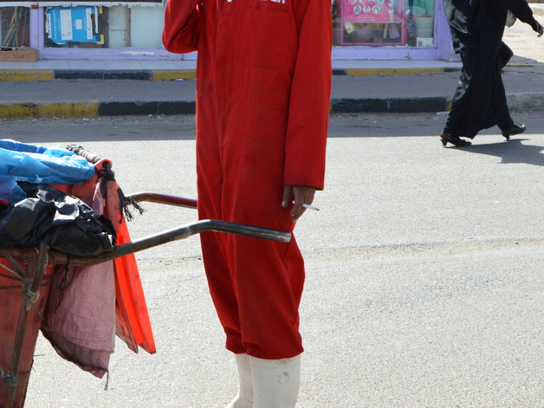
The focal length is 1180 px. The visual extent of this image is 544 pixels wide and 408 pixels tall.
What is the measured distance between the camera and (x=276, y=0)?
12.1 feet

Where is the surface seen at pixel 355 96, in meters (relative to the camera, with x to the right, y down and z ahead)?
(0.87, -1.14, 12.64)

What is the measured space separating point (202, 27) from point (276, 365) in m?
1.16

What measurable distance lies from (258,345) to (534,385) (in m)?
1.34

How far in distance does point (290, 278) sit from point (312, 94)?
62cm

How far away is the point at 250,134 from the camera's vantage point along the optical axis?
371 cm

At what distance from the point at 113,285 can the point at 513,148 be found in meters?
7.17

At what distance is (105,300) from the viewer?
356cm

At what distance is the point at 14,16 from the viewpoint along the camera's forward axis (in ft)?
49.5

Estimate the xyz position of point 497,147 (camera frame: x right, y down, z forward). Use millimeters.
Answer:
(1899, -486, 10332)

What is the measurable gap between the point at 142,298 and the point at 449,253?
10.2 ft

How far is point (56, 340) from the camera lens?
361 centimetres

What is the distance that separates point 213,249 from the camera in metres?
3.99

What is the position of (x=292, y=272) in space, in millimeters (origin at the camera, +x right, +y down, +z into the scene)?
(63, 222, 3894)

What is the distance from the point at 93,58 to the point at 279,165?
11932mm

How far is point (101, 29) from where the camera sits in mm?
15305

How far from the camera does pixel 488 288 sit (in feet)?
19.6

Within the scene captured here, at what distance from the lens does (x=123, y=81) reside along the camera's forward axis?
46.2ft
